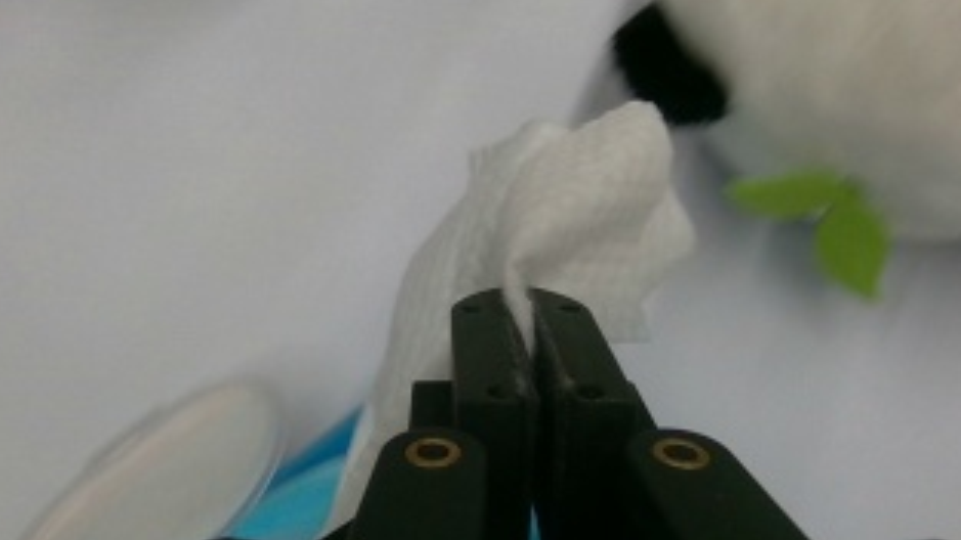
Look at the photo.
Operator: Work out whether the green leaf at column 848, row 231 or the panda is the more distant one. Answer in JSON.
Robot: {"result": "green leaf"}
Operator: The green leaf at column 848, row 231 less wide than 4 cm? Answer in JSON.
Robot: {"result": true}
